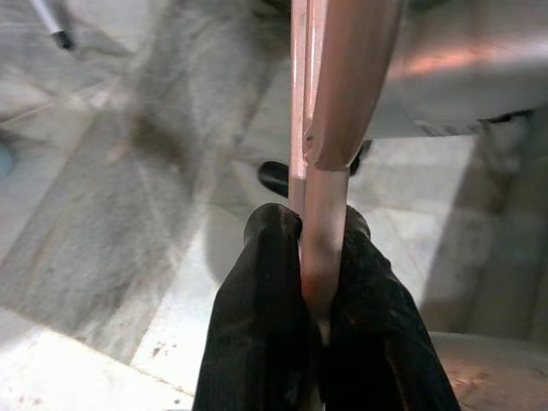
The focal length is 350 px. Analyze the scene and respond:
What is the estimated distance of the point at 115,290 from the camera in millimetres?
655

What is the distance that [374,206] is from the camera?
805mm

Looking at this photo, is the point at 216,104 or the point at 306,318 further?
the point at 216,104

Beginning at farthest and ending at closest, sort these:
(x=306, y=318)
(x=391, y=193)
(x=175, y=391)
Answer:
(x=391, y=193)
(x=175, y=391)
(x=306, y=318)

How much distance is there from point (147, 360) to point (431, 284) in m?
0.635

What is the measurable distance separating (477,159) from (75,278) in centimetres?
97.0

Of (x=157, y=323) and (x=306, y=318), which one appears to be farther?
(x=157, y=323)

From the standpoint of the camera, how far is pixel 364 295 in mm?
62

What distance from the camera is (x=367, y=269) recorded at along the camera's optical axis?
6.6 cm

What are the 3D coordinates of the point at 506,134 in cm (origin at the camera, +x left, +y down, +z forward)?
(-62.1, -19.8, 92.5)

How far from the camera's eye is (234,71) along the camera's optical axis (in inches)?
32.28

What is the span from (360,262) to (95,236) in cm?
71.0

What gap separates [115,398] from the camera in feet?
2.023

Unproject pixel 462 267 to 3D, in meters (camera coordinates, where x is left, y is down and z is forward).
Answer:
(-0.452, 0.147, 0.834)

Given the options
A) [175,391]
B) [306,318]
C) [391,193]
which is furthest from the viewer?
[391,193]

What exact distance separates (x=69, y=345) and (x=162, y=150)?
16.16 inches

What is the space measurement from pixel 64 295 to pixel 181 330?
22.7 centimetres

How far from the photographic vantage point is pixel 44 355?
2.012 feet

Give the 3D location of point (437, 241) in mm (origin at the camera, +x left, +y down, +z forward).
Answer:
(-386, 84, 830)

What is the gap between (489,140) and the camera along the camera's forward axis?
91.2cm

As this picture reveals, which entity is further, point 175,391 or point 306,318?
point 175,391

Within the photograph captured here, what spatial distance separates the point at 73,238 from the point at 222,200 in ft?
0.971

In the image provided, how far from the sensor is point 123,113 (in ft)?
2.435
